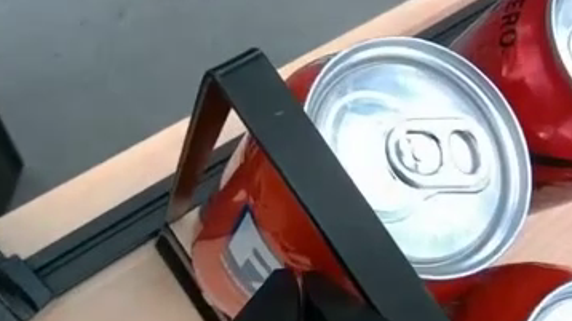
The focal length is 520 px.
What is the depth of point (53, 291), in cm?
22.4
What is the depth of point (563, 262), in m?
0.268
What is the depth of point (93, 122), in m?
1.079
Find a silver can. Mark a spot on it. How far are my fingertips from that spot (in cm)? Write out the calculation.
Where the fingertips would meet: pixel (298, 293), depth ≈ 11.0 cm
Silver can: pixel (411, 115), depth ≈ 11.4 cm
Forward = object depth - fingertip depth = 11.4 - 11.0 = 0.4 cm
Right of the fingertips ≈ 2.5 cm
Down from the fingertips ≈ -3.8 cm
Distance = √(forward² + right² + down²) = √(0.4² + 2.5² + (-3.8)²) = 4.6 cm
